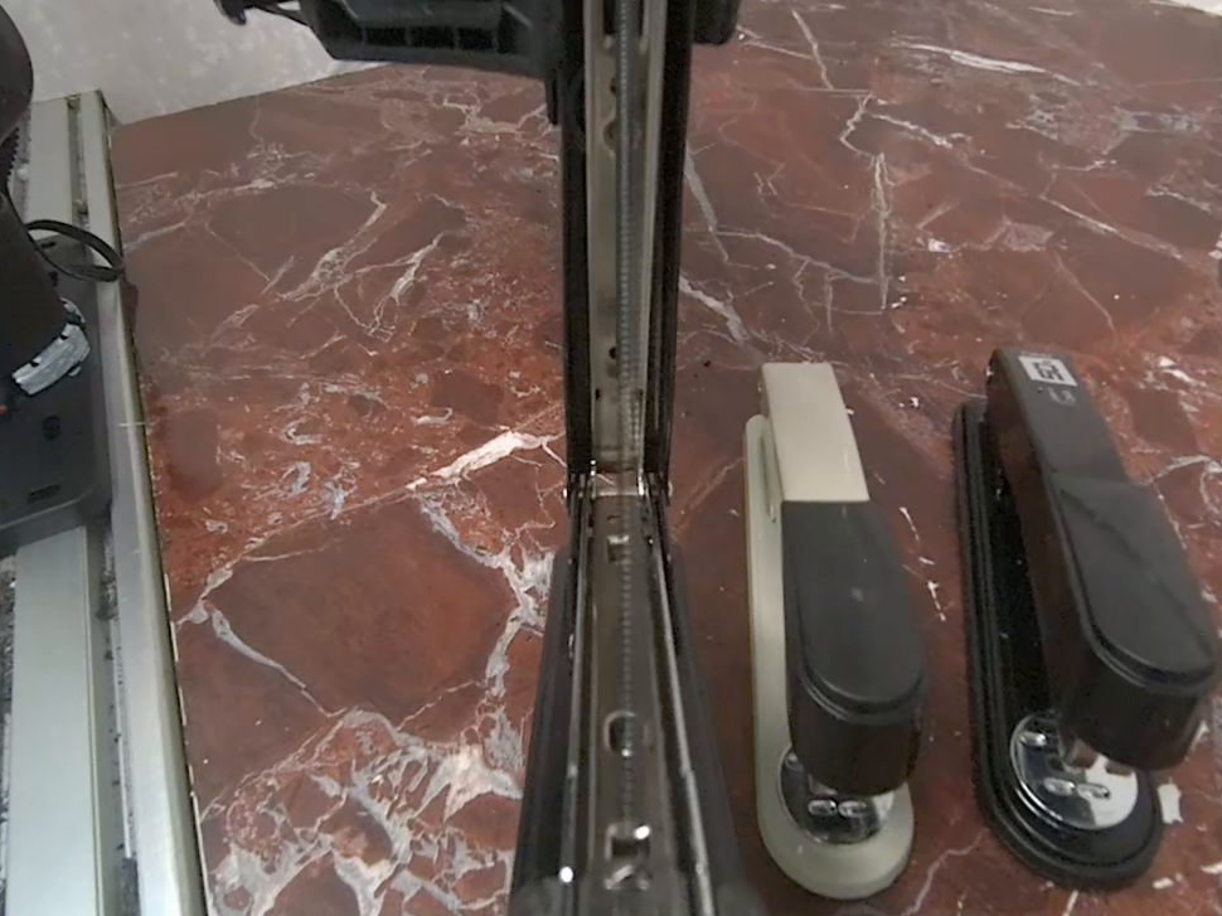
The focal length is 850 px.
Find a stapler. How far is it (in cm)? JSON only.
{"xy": [1097, 662], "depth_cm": 17.6}
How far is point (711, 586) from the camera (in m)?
0.267
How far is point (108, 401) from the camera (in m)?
0.345
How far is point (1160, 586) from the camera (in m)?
0.185
